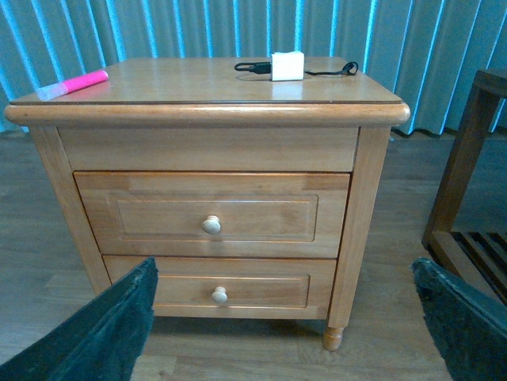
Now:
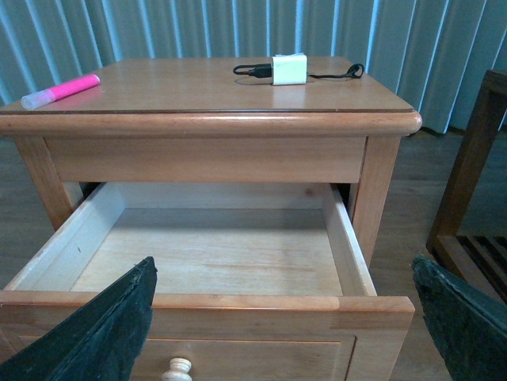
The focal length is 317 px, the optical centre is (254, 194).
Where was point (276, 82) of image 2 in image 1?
[274, 78]
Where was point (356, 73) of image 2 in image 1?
[350, 70]
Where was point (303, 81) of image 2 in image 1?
[301, 77]
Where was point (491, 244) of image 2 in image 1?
[484, 239]
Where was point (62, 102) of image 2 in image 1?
[74, 95]
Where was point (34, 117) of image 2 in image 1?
[49, 108]
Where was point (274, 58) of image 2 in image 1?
[273, 55]
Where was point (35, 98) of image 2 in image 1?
[49, 90]
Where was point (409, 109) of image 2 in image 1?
[398, 101]
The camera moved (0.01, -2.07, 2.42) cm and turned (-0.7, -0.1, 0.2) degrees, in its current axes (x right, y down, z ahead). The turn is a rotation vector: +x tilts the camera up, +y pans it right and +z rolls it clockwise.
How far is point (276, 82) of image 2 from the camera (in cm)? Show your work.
Match in image 1: (274, 78)
Lens distortion: small
Without the rotation = (274, 78) rotated by (0.7, 0.1, -0.2) degrees = (274, 74)
Shift in y = 74 - 82 = -8 px, too small to triangulate
Depth: about 44.8 cm
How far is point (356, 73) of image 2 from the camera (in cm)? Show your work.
Match in image 1: (350, 70)
Lens distortion: small
Without the rotation = (350, 70) rotated by (0.7, 0.1, -0.2) degrees = (351, 65)
Shift in y = 65 - 73 = -8 px, too small to triangulate
Depth: about 49.9 cm
